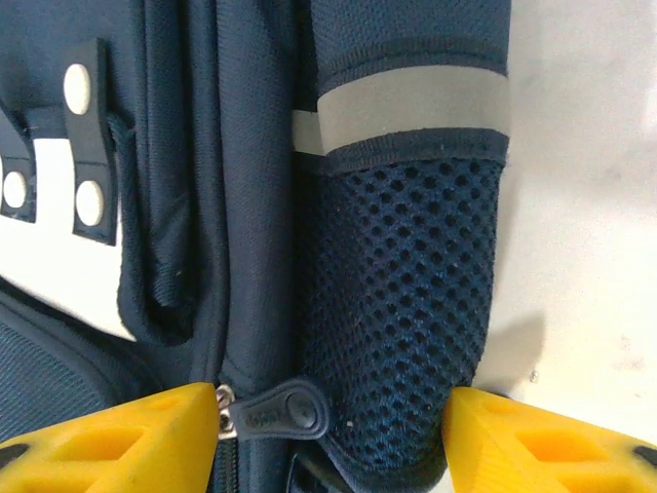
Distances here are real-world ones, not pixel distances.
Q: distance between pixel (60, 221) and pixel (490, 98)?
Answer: 0.133 m
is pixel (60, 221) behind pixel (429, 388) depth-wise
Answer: yes
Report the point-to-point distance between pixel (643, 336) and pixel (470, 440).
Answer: 0.050 m
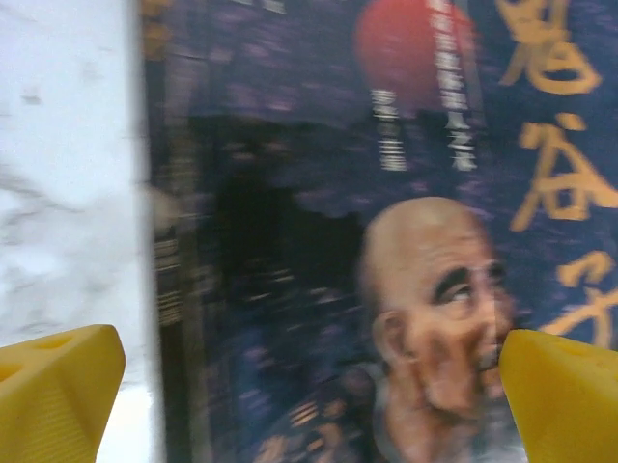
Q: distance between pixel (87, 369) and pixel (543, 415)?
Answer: 0.098 m
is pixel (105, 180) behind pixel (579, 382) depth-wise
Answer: yes
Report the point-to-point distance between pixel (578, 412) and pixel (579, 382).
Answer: 0.006 m
